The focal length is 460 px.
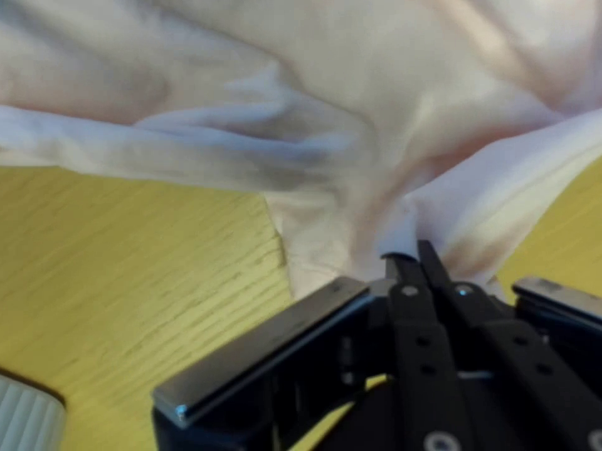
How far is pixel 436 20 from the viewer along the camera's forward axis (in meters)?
0.17

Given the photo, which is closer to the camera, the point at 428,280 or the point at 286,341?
the point at 286,341

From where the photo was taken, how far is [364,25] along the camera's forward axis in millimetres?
169

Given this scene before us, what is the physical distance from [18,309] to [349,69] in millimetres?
169

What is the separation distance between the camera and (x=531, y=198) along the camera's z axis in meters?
0.17

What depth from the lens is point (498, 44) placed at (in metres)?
0.17

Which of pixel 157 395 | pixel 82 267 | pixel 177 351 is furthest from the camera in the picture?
pixel 177 351

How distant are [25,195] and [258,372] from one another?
0.443 ft

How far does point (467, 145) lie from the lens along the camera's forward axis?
0.19 meters

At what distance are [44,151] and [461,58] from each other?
154mm

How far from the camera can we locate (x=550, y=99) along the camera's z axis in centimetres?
18.4

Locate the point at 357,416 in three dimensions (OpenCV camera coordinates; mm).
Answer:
(11, 36, 85)

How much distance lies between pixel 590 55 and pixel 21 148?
21.3cm

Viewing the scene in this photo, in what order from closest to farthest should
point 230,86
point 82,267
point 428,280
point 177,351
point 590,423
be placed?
point 590,423, point 428,280, point 230,86, point 82,267, point 177,351

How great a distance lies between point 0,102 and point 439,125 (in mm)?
160

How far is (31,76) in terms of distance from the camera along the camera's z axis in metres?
0.16

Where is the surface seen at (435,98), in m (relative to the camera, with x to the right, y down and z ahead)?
(0.054, -0.051, 0.182)

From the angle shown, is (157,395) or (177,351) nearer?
(157,395)

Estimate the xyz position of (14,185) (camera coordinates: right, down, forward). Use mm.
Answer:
(-106, -15, 179)

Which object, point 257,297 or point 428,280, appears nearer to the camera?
point 428,280

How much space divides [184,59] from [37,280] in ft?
0.36

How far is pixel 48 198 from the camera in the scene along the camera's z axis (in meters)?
0.18

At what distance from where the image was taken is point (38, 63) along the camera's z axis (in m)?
0.16
